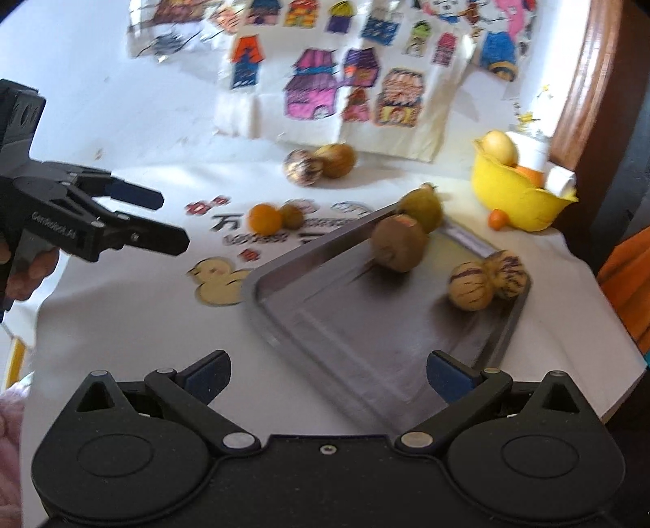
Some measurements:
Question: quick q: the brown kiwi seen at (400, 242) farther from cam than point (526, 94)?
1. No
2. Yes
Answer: 1

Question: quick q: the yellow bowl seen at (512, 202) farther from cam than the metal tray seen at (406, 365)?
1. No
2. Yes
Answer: 2

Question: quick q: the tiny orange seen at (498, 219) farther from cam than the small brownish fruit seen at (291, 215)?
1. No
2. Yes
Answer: 2

